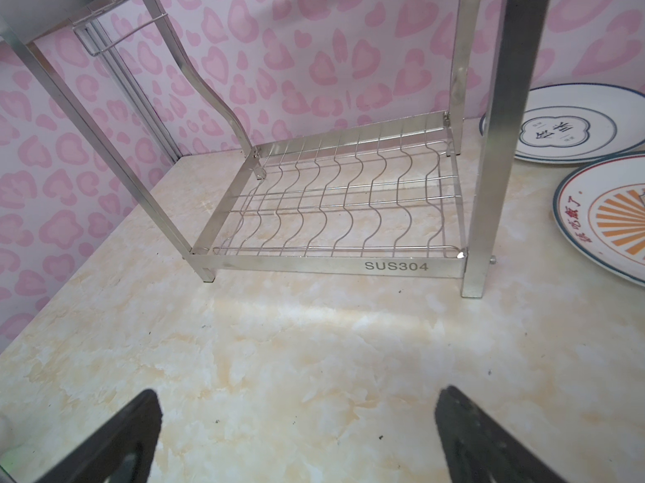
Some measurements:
Estimate how far from the lens the surface at column 240, row 25 is.
57.9 cm.
How far apart, point to point, are the surface at column 62, row 89 and the surface at column 572, row 105?
68.6 cm.
Estimate how far from the lens the surface at column 294, row 281 is.
40.8 cm.
How far away does the surface at column 572, row 105 sit from the point where this was shot?
48.3 cm.
Looking at this photo, is the surface at column 62, row 89 or the surface at column 78, row 162 farther from where the picture was taken?
The surface at column 78, row 162.
